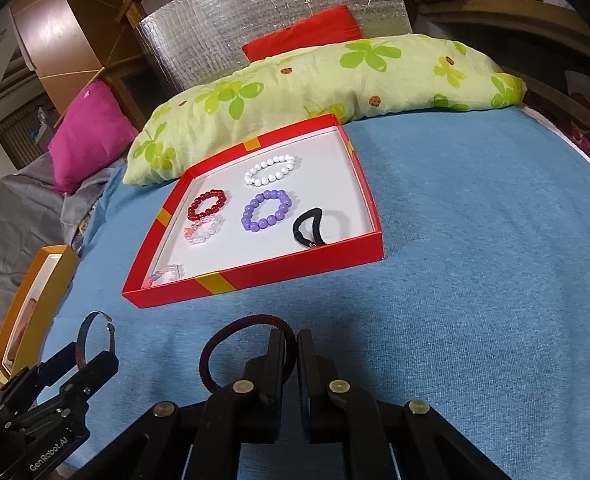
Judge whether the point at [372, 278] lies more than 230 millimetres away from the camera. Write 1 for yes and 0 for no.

0

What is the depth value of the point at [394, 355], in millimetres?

137 millimetres.

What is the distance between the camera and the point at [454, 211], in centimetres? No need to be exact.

20 centimetres.

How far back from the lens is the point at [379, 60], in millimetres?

312 millimetres.

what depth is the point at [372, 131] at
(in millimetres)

342 millimetres.

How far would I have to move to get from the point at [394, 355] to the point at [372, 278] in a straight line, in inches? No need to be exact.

2 inches.

